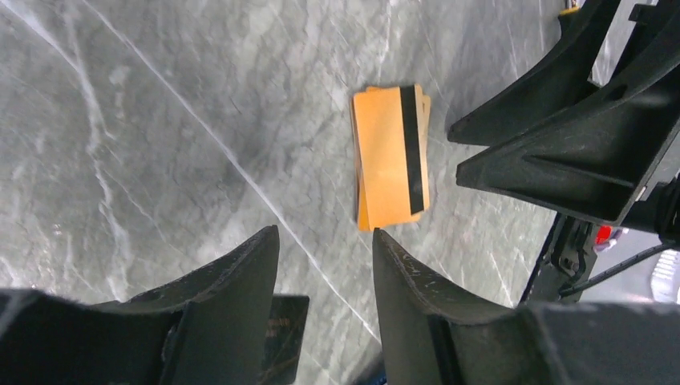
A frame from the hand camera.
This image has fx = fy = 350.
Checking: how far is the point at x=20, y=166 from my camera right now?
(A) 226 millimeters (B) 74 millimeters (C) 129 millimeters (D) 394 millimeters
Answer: (C) 129 millimeters
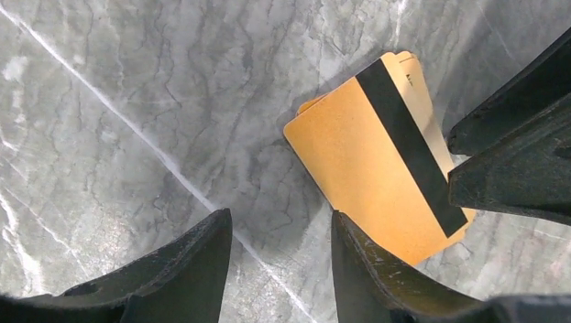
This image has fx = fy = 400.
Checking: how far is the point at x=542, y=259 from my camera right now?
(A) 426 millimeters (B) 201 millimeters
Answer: (B) 201 millimeters
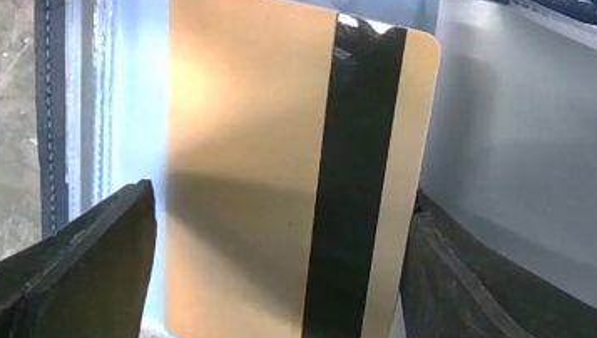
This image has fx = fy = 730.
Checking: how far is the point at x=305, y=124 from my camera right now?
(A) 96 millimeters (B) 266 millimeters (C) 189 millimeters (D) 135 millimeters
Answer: (D) 135 millimeters
